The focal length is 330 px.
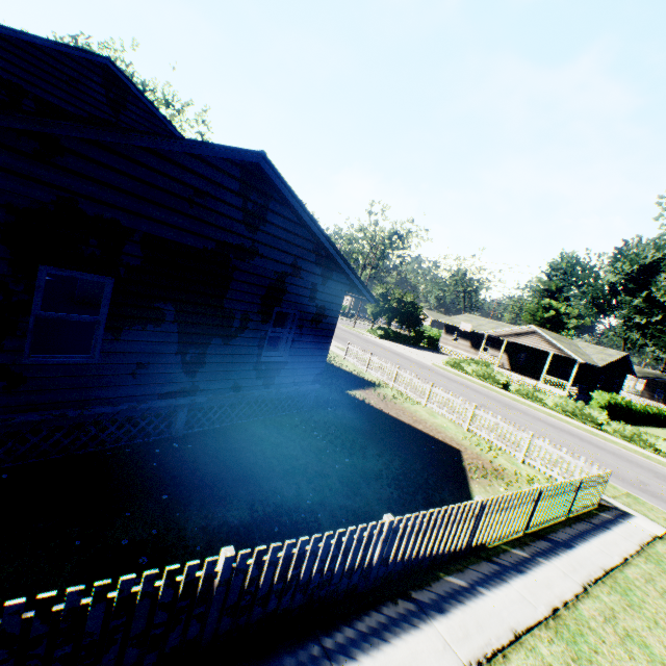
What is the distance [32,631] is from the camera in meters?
2.78

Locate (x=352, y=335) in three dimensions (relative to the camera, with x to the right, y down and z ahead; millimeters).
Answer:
(2217, 300, 38344)

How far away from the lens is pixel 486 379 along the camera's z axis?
31156 mm

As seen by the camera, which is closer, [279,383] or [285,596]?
[285,596]

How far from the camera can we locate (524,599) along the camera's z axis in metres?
5.88

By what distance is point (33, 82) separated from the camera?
1127cm

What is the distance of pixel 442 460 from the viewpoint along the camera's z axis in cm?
1105

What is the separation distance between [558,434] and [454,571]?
17.3 meters

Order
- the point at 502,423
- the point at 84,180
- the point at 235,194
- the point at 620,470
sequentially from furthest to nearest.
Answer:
the point at 620,470
the point at 502,423
the point at 235,194
the point at 84,180

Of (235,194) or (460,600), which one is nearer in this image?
(460,600)

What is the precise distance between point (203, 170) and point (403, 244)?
60086mm

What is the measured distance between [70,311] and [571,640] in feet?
53.3

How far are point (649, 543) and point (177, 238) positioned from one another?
14.4 meters

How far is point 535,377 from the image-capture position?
40000 mm

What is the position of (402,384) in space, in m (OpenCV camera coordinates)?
(3.85, 2.87, 18.53)

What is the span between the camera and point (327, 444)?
9781 millimetres

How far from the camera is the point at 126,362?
6.55 meters

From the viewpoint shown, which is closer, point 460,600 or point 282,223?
point 460,600

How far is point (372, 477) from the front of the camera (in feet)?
28.3

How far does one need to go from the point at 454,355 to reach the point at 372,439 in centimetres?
4201

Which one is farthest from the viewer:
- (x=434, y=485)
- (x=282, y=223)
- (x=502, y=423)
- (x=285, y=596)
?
(x=502, y=423)

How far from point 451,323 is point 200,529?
4852 centimetres

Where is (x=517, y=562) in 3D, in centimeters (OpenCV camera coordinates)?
(379, 471, 683)
